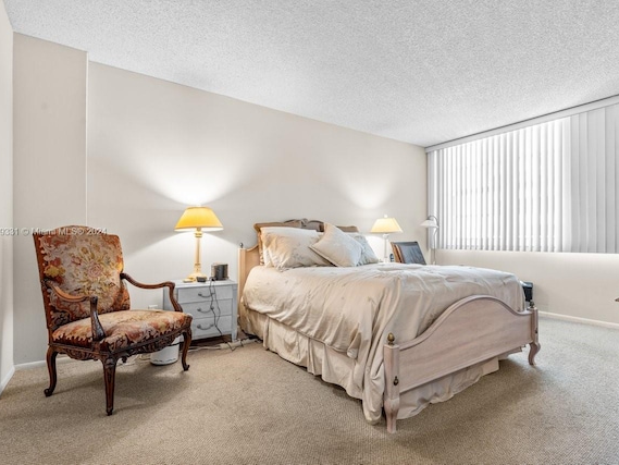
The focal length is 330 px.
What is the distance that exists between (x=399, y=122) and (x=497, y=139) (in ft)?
5.19

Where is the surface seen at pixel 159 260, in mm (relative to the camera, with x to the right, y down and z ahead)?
(-1489, 281, 3356)

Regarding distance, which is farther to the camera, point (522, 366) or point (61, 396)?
point (522, 366)

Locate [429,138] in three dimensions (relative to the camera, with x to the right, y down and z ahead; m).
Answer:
(1.94, -1.51, 5.32)

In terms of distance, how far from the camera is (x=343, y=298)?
7.10 ft

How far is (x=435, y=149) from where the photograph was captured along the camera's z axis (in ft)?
18.5

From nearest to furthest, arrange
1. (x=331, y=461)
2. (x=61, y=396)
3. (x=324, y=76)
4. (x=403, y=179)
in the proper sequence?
1. (x=331, y=461)
2. (x=61, y=396)
3. (x=324, y=76)
4. (x=403, y=179)

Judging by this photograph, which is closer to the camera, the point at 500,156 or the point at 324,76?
the point at 324,76

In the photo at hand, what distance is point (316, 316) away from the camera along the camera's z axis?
2363 mm

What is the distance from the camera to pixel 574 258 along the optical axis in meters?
4.09

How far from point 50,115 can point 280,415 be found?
2934 mm

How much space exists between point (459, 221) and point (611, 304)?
2.18 meters

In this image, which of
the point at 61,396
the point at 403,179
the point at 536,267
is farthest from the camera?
the point at 403,179

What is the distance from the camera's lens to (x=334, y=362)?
2253mm

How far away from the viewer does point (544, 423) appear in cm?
183

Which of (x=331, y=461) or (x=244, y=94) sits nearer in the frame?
(x=331, y=461)

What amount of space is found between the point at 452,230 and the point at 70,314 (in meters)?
5.16

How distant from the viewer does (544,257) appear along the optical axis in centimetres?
438

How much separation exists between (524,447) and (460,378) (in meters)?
0.63

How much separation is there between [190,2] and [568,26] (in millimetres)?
2741

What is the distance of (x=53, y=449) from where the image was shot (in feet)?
5.47

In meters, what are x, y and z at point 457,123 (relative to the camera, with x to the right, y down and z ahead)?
(2.07, -1.52, 4.57)

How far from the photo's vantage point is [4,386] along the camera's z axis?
2.36 m
